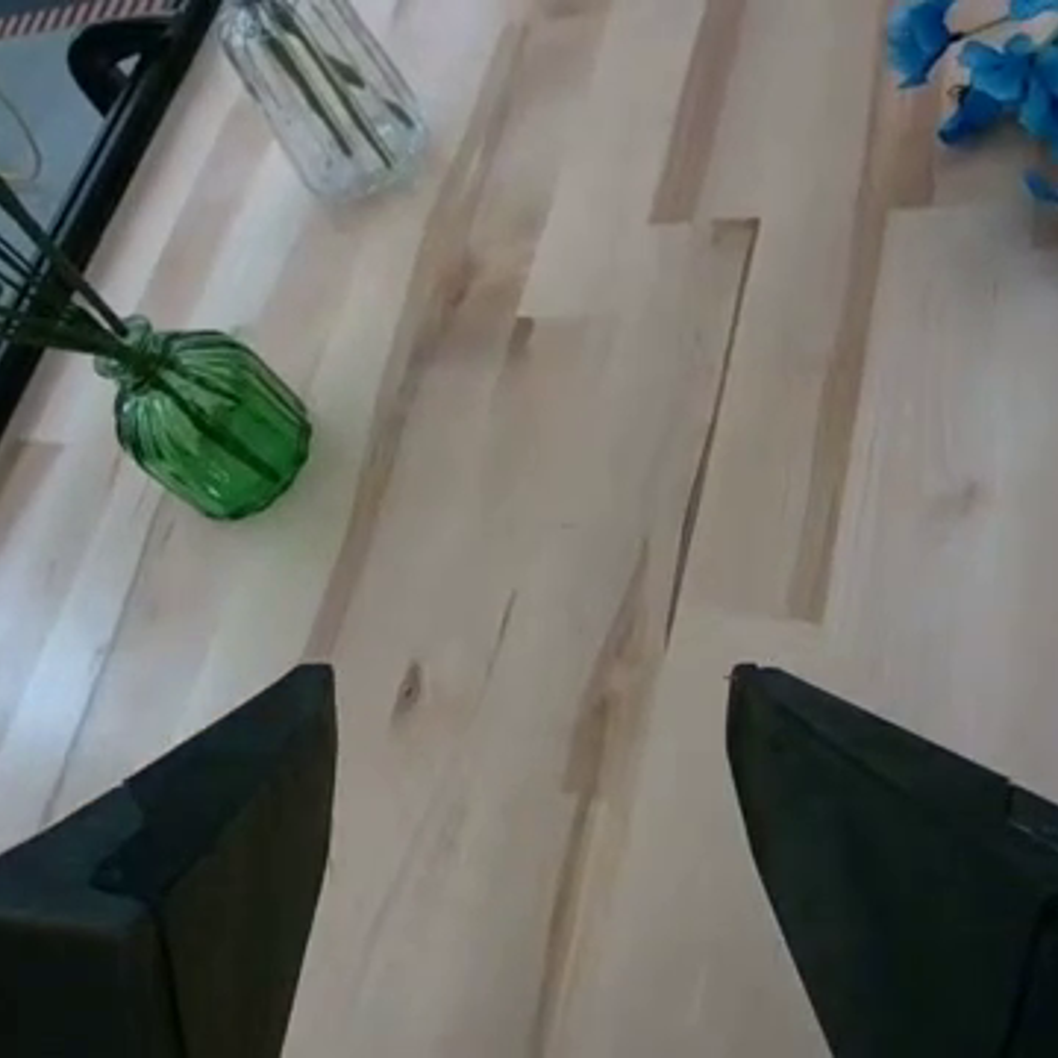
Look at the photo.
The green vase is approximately 8.5 cm in width.
